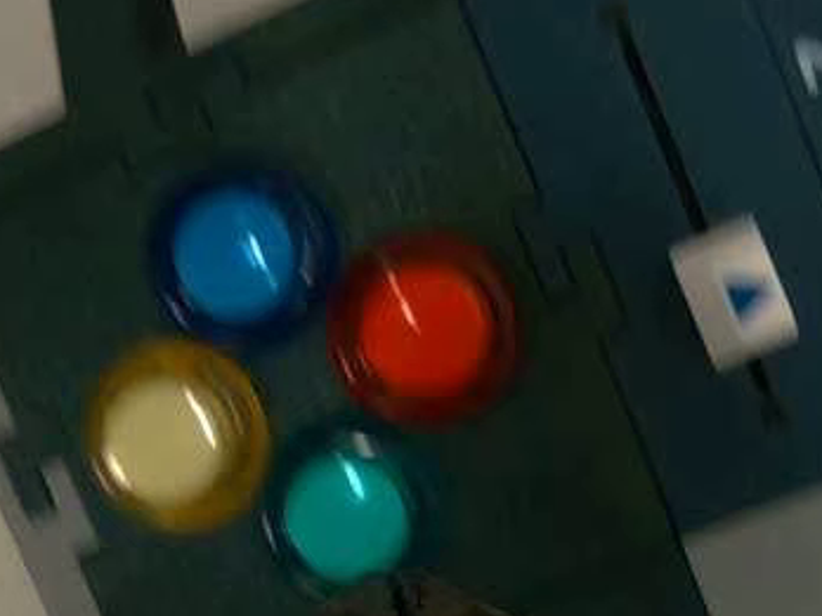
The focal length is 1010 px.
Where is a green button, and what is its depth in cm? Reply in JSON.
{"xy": [348, 518], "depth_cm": 16.8}
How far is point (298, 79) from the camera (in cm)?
16.9
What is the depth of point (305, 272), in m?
0.17
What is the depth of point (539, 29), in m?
0.16
